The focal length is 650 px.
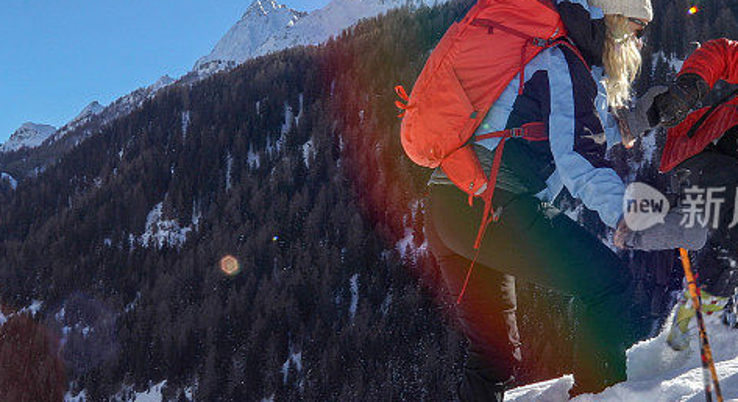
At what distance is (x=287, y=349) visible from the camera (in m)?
57.4

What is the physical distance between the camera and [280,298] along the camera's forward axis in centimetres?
6147

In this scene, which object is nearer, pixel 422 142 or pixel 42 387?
pixel 422 142

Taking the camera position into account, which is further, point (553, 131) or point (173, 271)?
point (173, 271)

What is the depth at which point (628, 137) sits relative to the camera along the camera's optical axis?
256 cm

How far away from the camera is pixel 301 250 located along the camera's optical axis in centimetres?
6625

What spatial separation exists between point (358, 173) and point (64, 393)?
37.5 metres

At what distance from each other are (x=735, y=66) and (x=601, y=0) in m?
1.09

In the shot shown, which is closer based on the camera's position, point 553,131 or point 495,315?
point 553,131

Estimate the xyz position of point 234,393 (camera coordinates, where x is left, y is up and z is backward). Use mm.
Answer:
(11514, -16488, -54795)

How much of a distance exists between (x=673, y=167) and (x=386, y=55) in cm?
7871

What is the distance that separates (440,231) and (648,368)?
114 cm

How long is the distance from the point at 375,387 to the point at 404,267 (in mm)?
12341

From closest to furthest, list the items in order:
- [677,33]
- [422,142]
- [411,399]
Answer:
1. [422,142]
2. [411,399]
3. [677,33]

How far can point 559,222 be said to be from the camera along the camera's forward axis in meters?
2.60

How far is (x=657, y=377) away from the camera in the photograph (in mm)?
2635

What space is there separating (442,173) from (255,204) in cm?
7295

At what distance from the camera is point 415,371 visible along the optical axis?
1953 inches

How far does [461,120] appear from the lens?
98.3 inches

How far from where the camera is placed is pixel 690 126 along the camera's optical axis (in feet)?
11.2

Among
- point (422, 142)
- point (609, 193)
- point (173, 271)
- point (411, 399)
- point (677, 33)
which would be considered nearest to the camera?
point (609, 193)

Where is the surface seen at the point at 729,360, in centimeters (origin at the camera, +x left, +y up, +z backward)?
(-154, -69, -283)

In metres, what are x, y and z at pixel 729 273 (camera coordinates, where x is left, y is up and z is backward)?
(-1.60, -0.32, -2.93)
